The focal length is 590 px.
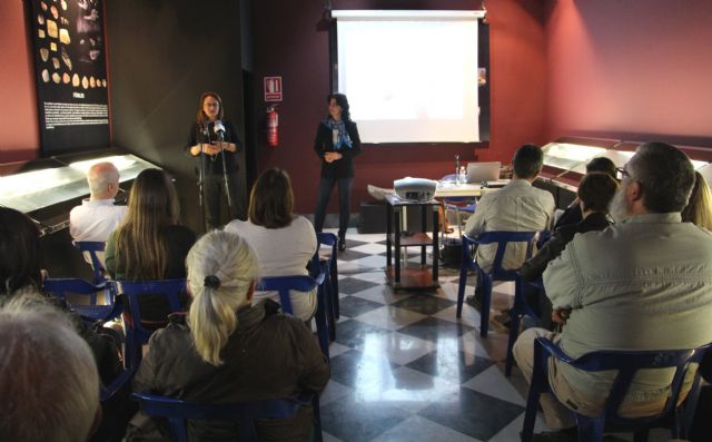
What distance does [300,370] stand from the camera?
5.30 feet

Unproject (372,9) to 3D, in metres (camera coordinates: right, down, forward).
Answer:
(0.20, -2.56, 7.12)

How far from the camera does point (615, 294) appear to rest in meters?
1.78

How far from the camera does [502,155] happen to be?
25.0ft

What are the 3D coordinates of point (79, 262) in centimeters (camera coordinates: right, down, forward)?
(-201, 30, 429)

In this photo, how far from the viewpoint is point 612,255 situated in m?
1.79

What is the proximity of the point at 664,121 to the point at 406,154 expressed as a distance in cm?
323

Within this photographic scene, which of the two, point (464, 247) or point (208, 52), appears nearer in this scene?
point (464, 247)

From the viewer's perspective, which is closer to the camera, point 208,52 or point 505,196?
point 505,196

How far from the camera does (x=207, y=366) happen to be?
1.50 m

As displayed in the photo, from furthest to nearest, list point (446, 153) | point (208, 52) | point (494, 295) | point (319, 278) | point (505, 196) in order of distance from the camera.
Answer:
point (446, 153) → point (208, 52) → point (494, 295) → point (505, 196) → point (319, 278)

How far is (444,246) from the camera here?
17.9 ft

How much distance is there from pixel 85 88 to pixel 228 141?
143 cm

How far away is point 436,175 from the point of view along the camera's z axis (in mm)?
7520

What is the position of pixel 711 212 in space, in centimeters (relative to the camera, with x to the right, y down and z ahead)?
(146, -4, 242)

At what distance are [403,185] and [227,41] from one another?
3086 millimetres

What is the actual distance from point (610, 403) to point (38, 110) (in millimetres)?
4501

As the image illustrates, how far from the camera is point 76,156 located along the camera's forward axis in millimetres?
4918

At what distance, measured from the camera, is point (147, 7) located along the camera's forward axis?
624cm

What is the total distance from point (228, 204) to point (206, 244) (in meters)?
4.51

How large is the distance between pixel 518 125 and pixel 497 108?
37 centimetres

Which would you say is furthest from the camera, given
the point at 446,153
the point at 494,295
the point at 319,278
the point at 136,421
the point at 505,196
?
the point at 446,153
